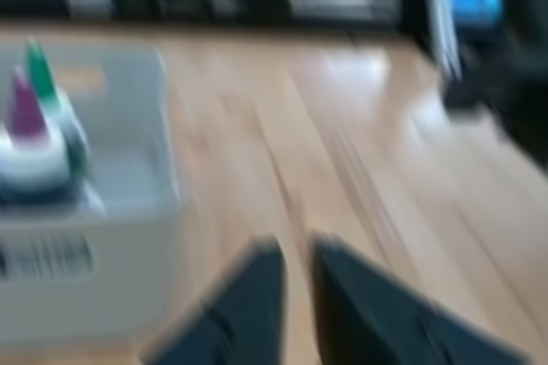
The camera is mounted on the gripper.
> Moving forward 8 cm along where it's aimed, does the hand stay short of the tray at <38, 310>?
yep
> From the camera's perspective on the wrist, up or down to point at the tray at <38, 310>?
down
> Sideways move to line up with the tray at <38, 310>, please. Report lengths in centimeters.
left 10.1 cm
